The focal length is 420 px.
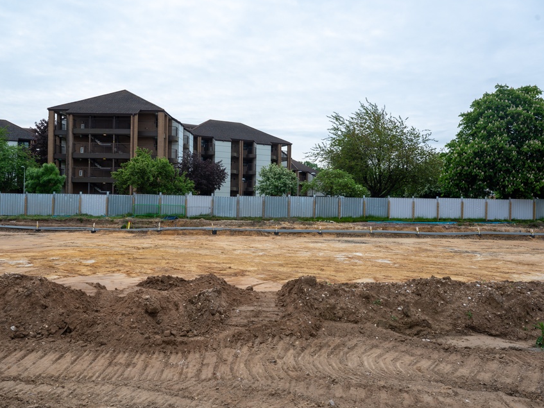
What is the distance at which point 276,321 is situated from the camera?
7242mm

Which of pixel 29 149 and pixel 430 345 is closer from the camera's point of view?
pixel 430 345

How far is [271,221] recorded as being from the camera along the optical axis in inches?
1273

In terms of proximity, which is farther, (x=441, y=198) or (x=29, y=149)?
(x=29, y=149)

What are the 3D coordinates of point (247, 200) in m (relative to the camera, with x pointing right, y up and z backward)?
(-1.99, 0.29, -34.70)

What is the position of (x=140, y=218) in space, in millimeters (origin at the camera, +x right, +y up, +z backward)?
(-9854, -1085, -31487)

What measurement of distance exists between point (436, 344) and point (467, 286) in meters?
2.34

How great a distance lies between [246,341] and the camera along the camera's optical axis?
6.47 metres

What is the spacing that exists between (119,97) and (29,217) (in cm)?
2741

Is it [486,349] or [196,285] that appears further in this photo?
[196,285]

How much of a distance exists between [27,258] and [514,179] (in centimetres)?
3305

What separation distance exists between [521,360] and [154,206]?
30768 mm

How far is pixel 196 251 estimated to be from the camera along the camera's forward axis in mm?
19198

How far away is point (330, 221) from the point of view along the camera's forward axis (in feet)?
111

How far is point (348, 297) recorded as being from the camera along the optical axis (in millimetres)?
7833

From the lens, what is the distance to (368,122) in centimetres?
4317

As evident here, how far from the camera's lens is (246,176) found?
236 feet

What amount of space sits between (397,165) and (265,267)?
1218 inches

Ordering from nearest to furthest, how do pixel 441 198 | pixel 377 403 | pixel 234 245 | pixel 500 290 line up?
pixel 377 403
pixel 500 290
pixel 234 245
pixel 441 198

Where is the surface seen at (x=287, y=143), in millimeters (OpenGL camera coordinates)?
(2651, 10418, -73248)

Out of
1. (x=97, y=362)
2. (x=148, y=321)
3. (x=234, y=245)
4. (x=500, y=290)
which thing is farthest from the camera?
(x=234, y=245)

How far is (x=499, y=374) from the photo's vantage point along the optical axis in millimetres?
5691

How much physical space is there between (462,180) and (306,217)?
1311 centimetres
